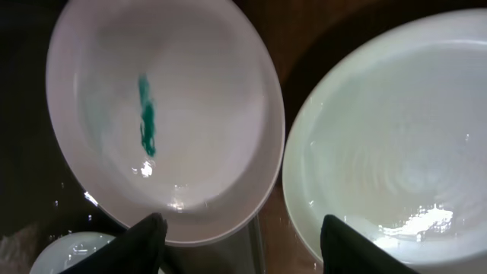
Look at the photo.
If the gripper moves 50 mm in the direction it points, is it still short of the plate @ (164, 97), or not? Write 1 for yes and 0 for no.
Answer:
1
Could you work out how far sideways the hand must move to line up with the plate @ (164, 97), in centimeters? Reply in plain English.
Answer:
Centering the tool tip on the plate @ (164, 97) calls for a sideways translation of 6.2 cm left.
